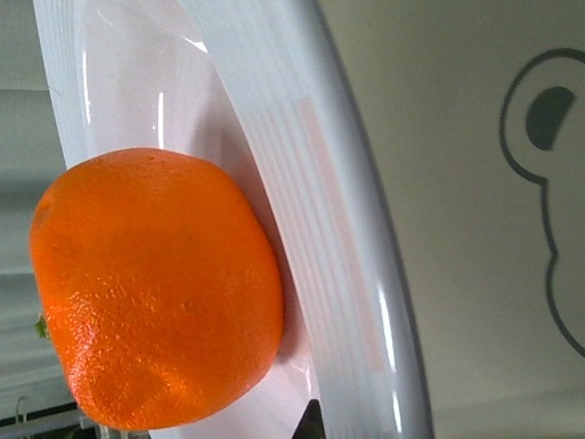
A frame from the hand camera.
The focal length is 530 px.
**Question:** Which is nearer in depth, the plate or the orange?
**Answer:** orange

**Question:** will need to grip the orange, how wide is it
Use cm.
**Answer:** 6

